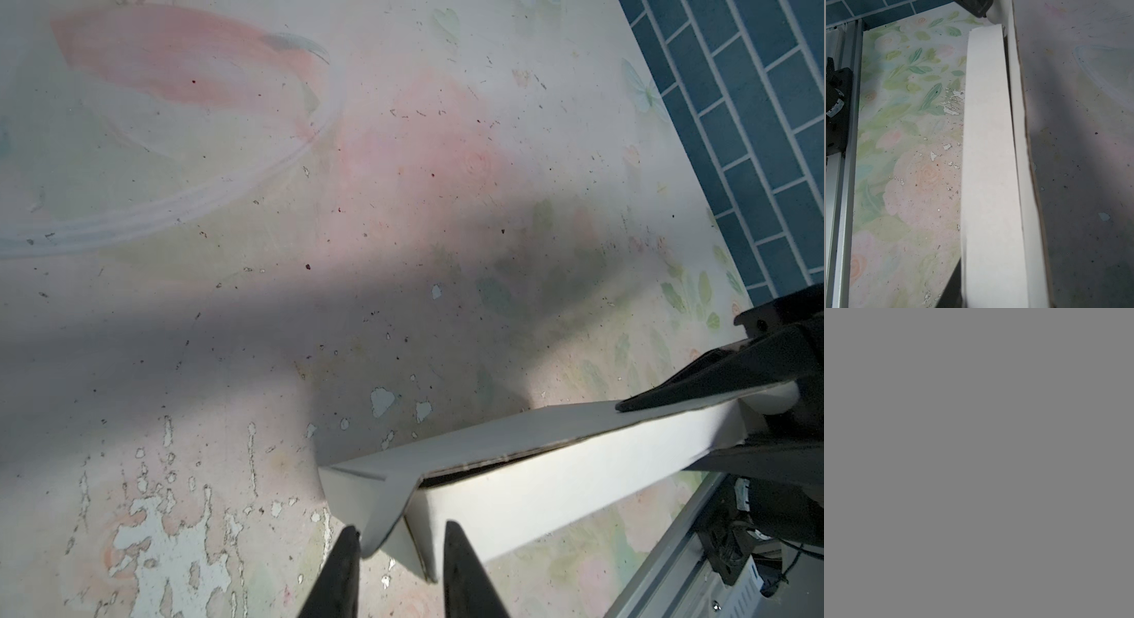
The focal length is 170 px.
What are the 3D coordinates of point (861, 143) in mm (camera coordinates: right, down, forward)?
(-196, -14, 305)

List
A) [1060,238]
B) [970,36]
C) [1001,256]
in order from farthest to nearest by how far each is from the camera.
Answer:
1. [1060,238]
2. [970,36]
3. [1001,256]

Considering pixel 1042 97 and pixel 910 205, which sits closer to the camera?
pixel 910 205

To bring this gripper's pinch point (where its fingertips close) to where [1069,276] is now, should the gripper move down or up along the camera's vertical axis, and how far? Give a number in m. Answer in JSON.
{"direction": "down", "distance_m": 0.066}

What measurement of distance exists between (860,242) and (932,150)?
14.3 cm

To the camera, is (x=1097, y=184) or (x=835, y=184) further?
(x=835, y=184)

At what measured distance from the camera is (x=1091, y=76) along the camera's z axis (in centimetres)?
28.7

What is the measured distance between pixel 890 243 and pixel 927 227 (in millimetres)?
49

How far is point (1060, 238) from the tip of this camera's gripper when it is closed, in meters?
0.133

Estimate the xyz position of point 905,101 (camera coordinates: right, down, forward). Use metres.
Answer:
(-0.134, -0.089, 0.334)

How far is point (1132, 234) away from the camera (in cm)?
17.6

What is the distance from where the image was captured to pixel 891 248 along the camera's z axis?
217 millimetres

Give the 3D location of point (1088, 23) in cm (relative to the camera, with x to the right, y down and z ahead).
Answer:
(22.2, -25.0, 35.1)

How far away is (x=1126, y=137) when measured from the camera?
8.92 inches

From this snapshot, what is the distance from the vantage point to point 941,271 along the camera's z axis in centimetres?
19.5

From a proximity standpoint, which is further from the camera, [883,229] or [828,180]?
[828,180]

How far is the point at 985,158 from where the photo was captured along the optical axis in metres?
0.082

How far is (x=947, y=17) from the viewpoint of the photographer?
1.469ft

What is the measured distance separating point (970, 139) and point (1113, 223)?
0.200 metres

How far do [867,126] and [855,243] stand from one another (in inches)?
7.11

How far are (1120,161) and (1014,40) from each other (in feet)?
0.681

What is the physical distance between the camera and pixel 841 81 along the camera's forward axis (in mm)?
382

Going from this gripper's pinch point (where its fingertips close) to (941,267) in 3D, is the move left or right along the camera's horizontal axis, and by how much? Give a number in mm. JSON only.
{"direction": "left", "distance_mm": 49}

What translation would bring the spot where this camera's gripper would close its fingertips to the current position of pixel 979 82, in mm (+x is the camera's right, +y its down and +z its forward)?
(-6, -94, 14)

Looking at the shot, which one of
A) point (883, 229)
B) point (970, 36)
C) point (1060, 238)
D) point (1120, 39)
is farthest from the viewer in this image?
point (1120, 39)

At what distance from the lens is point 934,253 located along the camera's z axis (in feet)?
0.674

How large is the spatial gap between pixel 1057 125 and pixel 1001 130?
20.0cm
